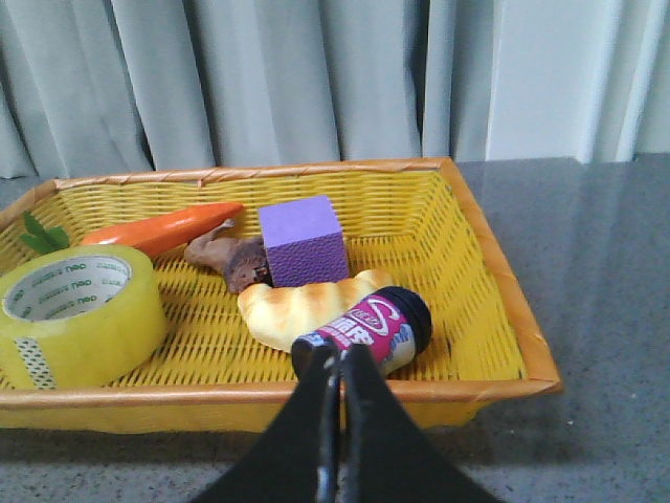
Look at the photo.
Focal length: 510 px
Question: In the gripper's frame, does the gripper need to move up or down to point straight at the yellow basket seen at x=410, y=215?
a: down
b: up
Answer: a

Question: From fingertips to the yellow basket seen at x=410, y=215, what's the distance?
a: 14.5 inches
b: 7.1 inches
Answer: a

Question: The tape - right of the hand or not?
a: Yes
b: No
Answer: b

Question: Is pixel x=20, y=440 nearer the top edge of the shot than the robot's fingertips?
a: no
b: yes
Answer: a

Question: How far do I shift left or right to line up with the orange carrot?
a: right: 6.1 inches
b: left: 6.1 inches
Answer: b

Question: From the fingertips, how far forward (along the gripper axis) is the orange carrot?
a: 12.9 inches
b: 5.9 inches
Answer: a

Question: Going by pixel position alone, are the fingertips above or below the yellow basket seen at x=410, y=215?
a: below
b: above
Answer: a

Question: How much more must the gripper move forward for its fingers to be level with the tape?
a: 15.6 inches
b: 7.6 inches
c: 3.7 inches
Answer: b

